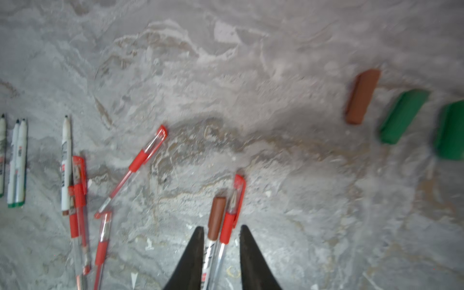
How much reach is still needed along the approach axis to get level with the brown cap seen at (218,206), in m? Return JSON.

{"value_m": 0.058}

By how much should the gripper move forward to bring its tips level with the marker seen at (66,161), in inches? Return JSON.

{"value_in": 5.3}

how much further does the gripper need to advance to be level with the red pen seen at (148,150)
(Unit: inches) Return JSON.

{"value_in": 4.2}

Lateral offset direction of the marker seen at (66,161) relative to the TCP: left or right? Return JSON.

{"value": "left"}

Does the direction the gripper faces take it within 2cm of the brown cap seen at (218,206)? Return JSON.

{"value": false}

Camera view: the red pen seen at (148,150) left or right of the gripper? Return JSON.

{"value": "left"}

